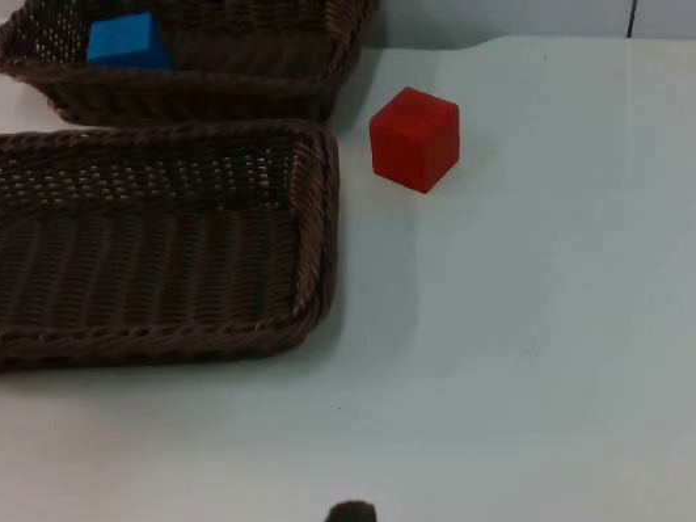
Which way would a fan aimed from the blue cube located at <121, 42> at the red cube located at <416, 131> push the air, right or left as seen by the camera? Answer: right
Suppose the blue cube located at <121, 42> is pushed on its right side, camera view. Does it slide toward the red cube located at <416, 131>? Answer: no
